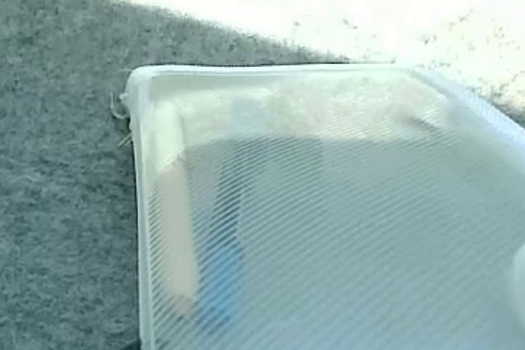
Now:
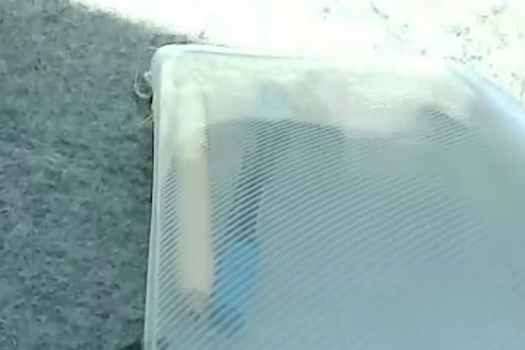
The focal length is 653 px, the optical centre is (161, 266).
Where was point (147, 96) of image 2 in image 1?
[124, 116]
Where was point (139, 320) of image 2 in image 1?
[123, 333]
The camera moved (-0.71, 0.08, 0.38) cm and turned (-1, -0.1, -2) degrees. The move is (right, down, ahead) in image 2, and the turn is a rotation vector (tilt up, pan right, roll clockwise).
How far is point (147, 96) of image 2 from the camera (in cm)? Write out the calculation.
In image 1: (124, 116)
Lens distortion: small
Corrected for the turn = (124, 116) rotated by (1, 0.1, 2) degrees = (130, 103)
Disparity in x = 130 - 147 = -17 px
Pixels from centre = 130 - 161 = -31 px
Depth = (focal length · move right - pixels from centre · move ahead) / disparity = (653 · (-0.71) - (-31) · 0.38) / (-17) = (-463.63 - (-11.78)) / (-17) = -451.85 / (-17) = 26.6 cm
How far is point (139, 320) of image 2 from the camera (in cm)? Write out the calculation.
In image 1: (123, 333)
Lens distortion: small
Corrected for the turn = (123, 333) rotated by (1, 0.1, 2) degrees = (122, 320)
Disparity in x = 122 - 139 = -17 px
Pixels from centre = 122 - 161 = -39 px
Depth = (focal length · move right - pixels from centre · move ahead) / disparity = (653 · (-0.71) - (-39) · 0.38) / (-17) = (-463.63 - (-14.82)) / (-17) = -448.81 / (-17) = 26.4 cm
